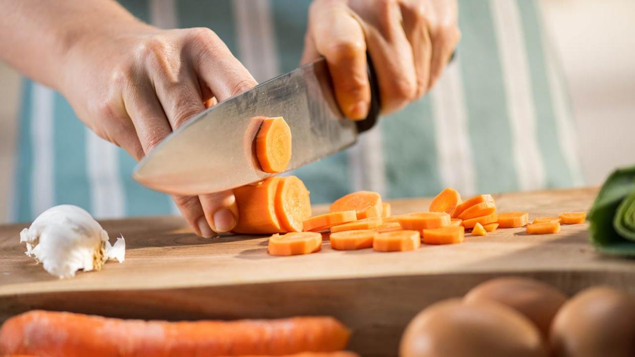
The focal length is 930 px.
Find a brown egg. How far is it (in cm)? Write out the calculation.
Pixel: (522, 299)
Endpoints: (474, 287), (559, 307)
Size in the image = √((559 - 474)² + (307 - 287)²) = 87 px
Physical size ≈ 4.1 cm
Depth = focal length · physical size / size in the image = 930 · 4.1 / 87 = 43.8 cm
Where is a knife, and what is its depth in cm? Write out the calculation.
Pixel: (235, 133)
Endpoints: (134, 179), (377, 87)
Size in the image = √((377 - 134)² + (179 - 87)²) = 260 px
Physical size ≈ 16.7 cm
Depth = focal length · physical size / size in the image = 930 · 16.7 / 260 = 59.7 cm
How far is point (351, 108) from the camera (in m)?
0.724
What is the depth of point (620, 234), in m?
0.491
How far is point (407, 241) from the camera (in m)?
0.534
